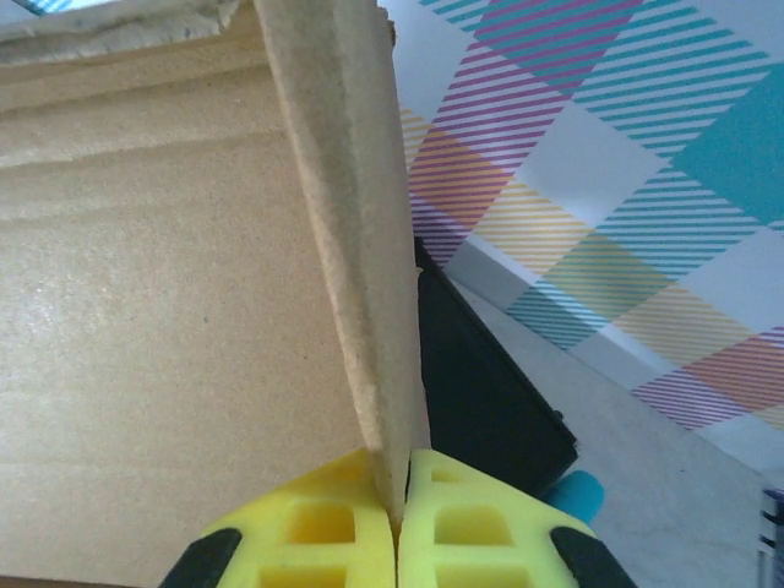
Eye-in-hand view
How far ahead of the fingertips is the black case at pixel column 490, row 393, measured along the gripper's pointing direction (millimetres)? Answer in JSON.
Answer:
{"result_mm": 288}
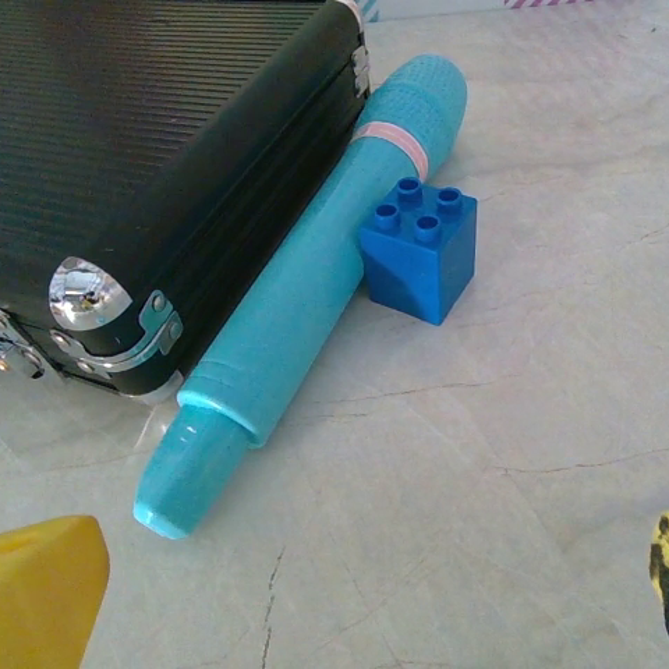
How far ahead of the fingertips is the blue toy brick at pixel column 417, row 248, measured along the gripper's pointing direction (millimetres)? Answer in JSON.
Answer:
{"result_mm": 112}
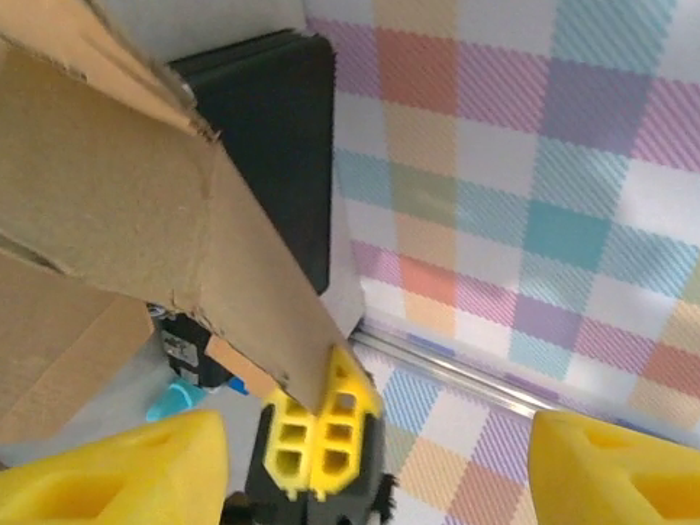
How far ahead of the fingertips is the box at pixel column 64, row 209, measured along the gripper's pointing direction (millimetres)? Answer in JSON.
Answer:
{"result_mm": 33}
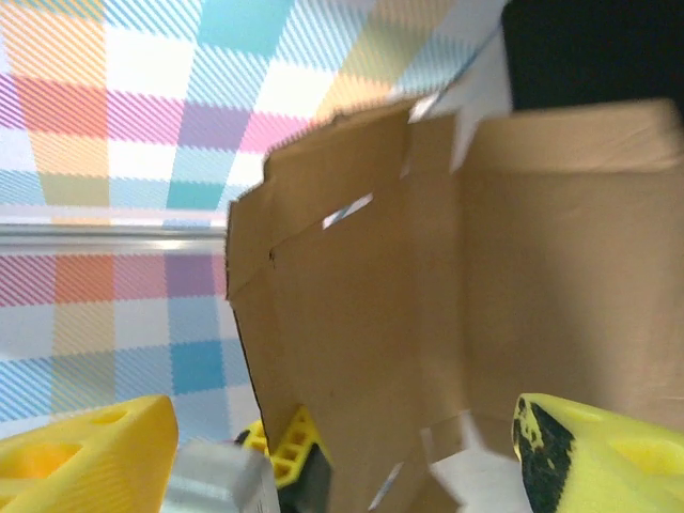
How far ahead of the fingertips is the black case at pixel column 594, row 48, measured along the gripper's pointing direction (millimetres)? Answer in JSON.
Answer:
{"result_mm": 320}
